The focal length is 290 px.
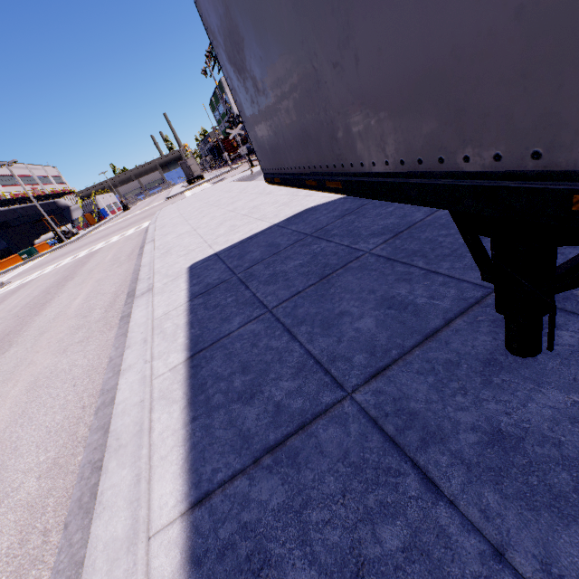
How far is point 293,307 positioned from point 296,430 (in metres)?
1.30

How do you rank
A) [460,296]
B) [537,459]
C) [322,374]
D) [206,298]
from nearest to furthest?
[537,459]
[322,374]
[460,296]
[206,298]

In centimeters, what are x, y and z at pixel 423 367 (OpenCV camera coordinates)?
(78, 45, 167)

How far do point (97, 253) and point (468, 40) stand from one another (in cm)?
1778

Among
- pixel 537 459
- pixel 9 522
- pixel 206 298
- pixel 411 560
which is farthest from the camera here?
pixel 206 298

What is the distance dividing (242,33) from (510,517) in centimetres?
341

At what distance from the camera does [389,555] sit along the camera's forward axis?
106cm

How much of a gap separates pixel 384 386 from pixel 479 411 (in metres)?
0.46

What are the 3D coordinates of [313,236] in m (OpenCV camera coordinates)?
(0.35, -0.77, 4.23)

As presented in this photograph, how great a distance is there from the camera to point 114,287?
738 centimetres

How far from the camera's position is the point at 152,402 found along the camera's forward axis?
7.70 feet

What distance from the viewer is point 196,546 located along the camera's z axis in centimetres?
132

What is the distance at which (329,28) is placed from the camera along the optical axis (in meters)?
1.39

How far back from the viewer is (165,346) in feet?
10.1

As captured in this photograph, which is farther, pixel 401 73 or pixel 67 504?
pixel 67 504

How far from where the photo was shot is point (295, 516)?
4.19 ft

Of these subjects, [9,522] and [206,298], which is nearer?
[9,522]

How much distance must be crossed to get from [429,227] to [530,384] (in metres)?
2.10

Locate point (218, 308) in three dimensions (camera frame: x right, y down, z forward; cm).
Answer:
(-83, 23, 336)

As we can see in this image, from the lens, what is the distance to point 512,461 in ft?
3.79

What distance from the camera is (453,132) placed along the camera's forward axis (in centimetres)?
105

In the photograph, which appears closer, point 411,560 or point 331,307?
point 411,560

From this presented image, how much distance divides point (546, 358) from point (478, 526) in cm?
90
